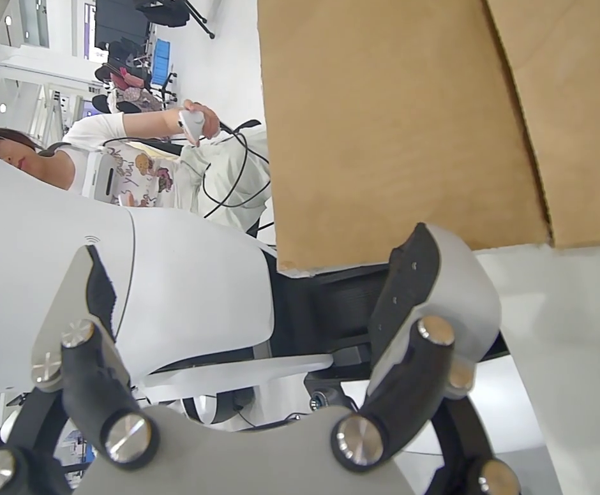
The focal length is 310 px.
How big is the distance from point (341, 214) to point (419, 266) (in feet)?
0.203

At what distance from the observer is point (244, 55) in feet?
6.724

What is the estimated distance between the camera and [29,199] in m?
0.239

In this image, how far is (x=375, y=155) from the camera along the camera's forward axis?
14.2 cm

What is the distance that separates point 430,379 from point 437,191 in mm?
80

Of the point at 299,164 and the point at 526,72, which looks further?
the point at 299,164

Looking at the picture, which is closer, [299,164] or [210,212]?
[299,164]

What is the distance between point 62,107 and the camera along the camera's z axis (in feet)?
13.918

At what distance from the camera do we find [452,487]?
0.224ft

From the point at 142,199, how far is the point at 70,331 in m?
0.960

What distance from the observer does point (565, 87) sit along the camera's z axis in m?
0.099

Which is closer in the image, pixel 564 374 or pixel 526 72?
pixel 526 72

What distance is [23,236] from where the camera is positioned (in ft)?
0.727

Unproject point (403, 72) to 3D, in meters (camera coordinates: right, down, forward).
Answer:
(0.047, -0.080, 0.139)

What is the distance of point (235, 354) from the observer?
37.2cm

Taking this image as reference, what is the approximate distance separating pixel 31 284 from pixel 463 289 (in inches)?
11.59

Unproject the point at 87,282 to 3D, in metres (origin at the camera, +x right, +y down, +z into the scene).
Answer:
(-0.068, 0.012, 0.089)
